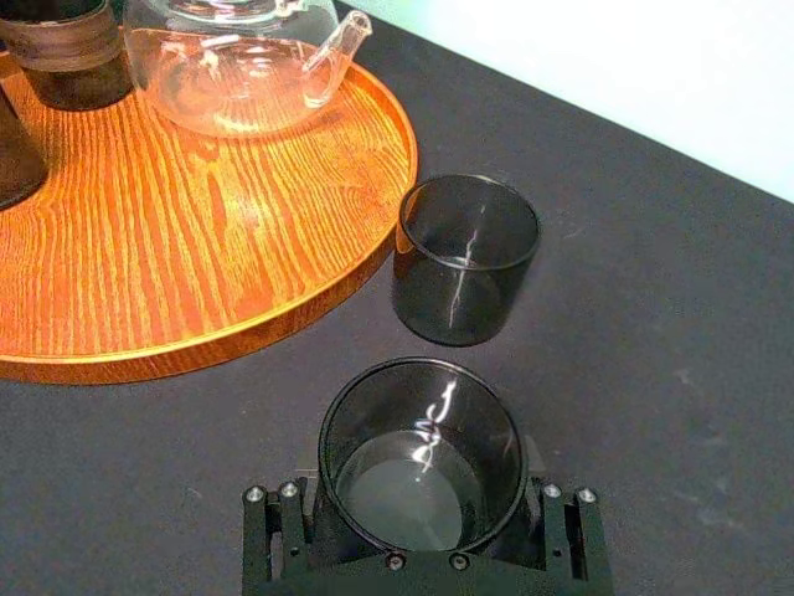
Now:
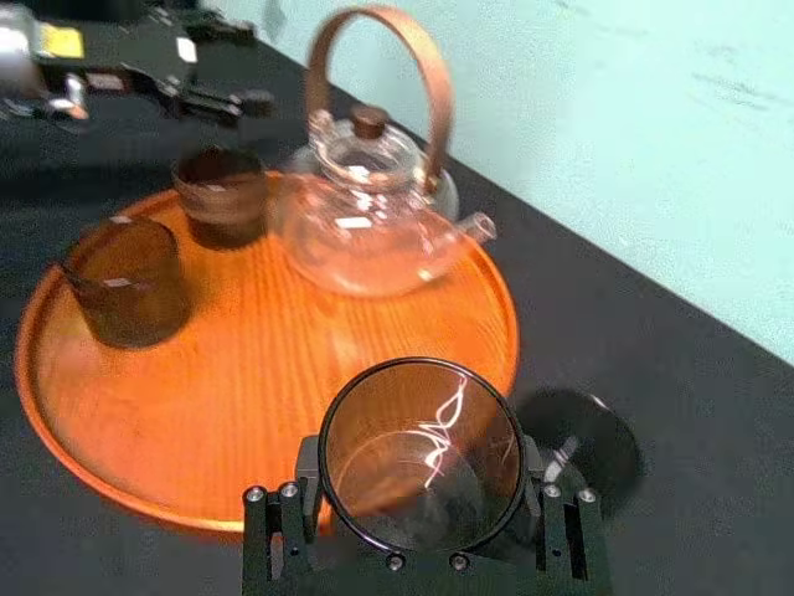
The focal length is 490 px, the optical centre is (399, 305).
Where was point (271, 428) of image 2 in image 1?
[150, 273]
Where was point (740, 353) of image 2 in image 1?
[649, 157]
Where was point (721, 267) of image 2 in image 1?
[628, 72]
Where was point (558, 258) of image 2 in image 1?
[463, 88]
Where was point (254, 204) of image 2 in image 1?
[106, 44]
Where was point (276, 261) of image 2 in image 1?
[145, 116]
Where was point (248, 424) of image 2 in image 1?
[124, 272]
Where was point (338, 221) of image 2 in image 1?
[201, 44]
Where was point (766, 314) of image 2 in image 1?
[673, 116]
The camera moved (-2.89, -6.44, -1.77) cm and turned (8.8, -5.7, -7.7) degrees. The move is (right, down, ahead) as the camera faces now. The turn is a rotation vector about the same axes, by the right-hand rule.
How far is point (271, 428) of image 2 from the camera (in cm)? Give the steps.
Match in image 1: (150, 273)
Lens distortion: small
Corrected for the turn = (150, 273) rotated by (-8.8, 5.7, 7.7) degrees = (210, 320)
Disparity in y = 320 - 428 = -108 px
Pixels from centre = 320 - 305 = 15 px
Depth = (focal length × move down - pixels from centre × move ahead) / disparity = (490 × (-6.44) - 15 × (-1.77)) / (-108) = (-3155.6 - (-26.55)) / (-108) = -3129.05 / (-108) = 29.0 cm
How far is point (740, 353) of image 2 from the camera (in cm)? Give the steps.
Match in image 1: (649, 157)
Lens distortion: small
Corrected for the turn = (649, 157) rotated by (-8.8, 5.7, 7.7) degrees = (719, 268)
Disparity in y = 268 - 353 = -85 px
Pixels from centre = 268 - 305 = -37 px
Depth = (focal length × move down - pixels from centre × move ahead) / disparity = (490 × (-6.44) - (-37) × (-1.77)) / (-85) = (-3155.6 - 65.49) / (-85) = -3221.09 / (-85) = 37.9 cm
